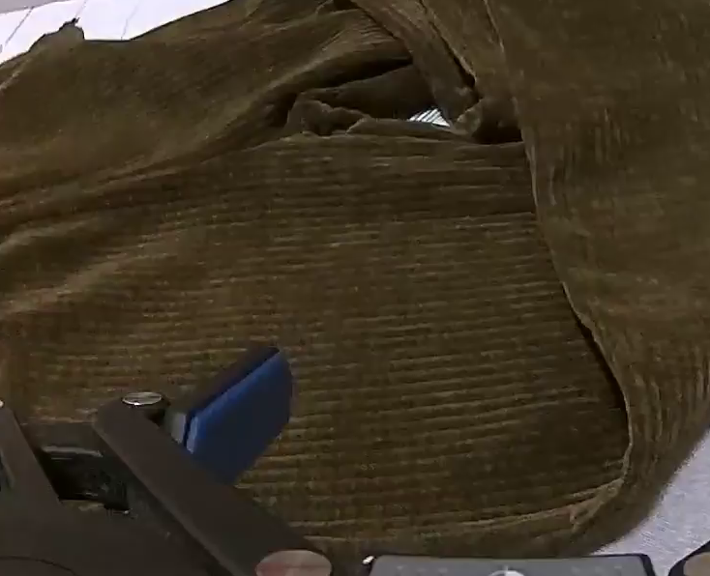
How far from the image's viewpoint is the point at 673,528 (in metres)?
0.274

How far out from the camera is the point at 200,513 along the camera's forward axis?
0.073 meters

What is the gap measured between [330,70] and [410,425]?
0.228m

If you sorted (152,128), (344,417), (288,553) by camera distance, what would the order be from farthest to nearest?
(152,128)
(344,417)
(288,553)

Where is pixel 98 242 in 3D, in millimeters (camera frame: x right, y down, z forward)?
(-135, -20, 362)

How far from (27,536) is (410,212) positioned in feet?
0.998

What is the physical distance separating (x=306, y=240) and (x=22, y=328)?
149 millimetres

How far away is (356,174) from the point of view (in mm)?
368

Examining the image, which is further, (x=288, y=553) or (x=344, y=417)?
(x=344, y=417)

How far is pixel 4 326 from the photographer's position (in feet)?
1.078

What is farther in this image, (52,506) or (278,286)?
(278,286)

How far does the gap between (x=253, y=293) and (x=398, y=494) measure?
11.9cm

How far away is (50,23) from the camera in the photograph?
663mm

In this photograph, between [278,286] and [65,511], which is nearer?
[65,511]

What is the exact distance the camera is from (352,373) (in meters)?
0.306

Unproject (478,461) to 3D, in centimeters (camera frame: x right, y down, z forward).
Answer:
(4.6, 6.8, 27.4)

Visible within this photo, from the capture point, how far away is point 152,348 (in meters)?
0.322

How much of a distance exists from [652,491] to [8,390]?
287mm

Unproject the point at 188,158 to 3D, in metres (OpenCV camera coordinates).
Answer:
(-0.093, -0.068, 0.385)

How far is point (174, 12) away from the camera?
63.3cm

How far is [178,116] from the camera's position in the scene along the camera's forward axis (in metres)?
0.408

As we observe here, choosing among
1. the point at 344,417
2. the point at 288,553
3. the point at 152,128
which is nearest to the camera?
the point at 288,553
